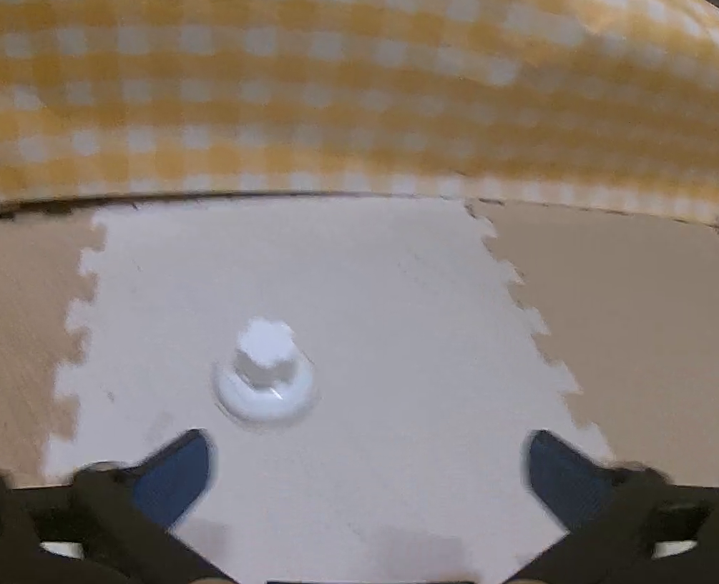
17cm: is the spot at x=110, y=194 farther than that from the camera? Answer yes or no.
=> Yes
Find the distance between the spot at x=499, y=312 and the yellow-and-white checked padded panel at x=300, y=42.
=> It's about 21.5cm.
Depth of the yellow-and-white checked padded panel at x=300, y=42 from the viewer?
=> 30.0cm or so.
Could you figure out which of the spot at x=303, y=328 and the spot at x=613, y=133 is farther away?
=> The spot at x=613, y=133 is the more distant one.
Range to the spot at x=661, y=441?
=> Somewhere near 28.5cm.
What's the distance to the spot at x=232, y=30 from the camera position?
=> It's 28.6cm away.
